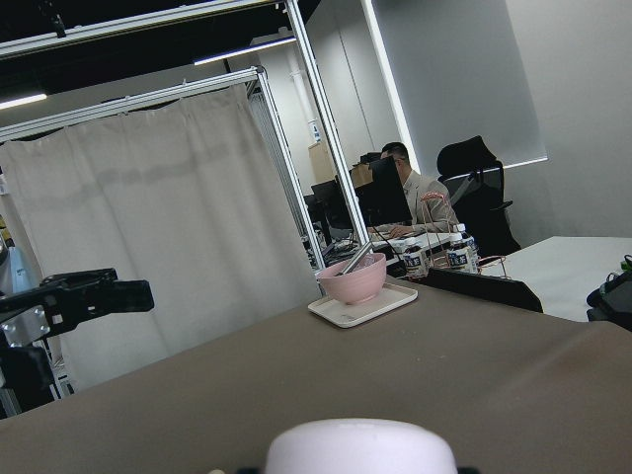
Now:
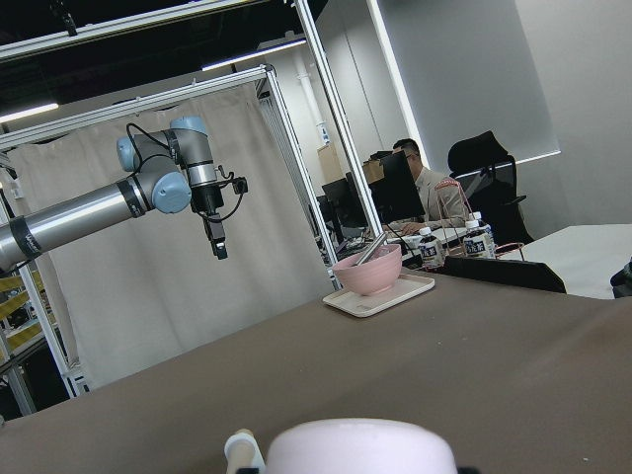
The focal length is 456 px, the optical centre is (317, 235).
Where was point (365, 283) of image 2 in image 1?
[350, 292]
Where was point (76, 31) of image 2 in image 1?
[65, 32]
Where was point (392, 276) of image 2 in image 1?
[376, 286]
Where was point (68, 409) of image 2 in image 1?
[54, 411]
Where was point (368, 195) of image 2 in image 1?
[355, 200]
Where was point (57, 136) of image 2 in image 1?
[44, 133]
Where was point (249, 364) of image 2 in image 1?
[232, 373]
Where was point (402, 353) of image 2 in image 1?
[382, 368]
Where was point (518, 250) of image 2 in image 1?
[500, 263]
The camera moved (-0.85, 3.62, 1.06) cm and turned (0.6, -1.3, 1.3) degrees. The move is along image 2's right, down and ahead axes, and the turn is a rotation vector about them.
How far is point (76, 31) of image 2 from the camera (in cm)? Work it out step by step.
In image 1: (65, 32)
Lens distortion: small
With the camera's turn undone = (65, 32) rotated by (-0.6, 1.3, -1.3) degrees = (75, 46)
Disparity in y = 46 − 31 = 15 px
Pixels from centre = 46 − 235 = -189 px
Depth = (focal length × move down − pixels from centre × move ahead) ÷ disparity = (456 × 3.62 − (-189) × 1.06) ÷ 15 = (1650.72 − (-200.34)) ÷ 15 = 1851.06 ÷ 15 = 123.4 cm
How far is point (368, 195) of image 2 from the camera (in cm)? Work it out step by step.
In image 1: (355, 200)
Lens distortion: small
With the camera's turn undone = (355, 200) rotated by (-0.6, 1.3, -1.3) degrees = (365, 204)
Disparity in y = 204 − 195 = 9 px, too small to triangulate
Estimated depth ≈ 143.5 cm
